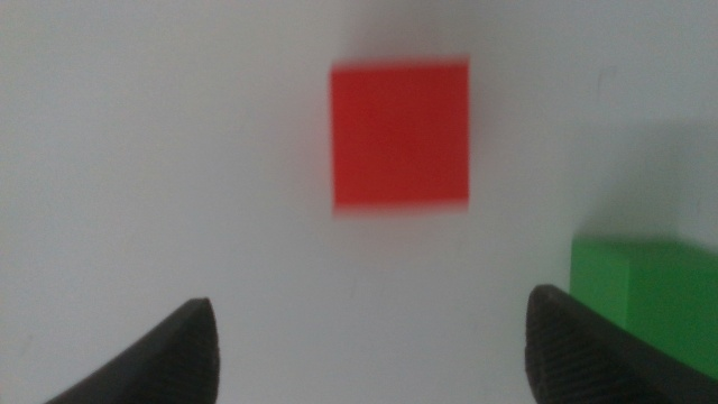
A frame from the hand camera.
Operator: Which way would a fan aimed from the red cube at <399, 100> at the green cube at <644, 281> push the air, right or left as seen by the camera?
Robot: right
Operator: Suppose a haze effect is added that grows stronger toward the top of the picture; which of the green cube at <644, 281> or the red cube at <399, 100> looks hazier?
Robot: the red cube
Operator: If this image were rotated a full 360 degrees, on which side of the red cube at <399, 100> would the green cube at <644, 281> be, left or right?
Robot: right
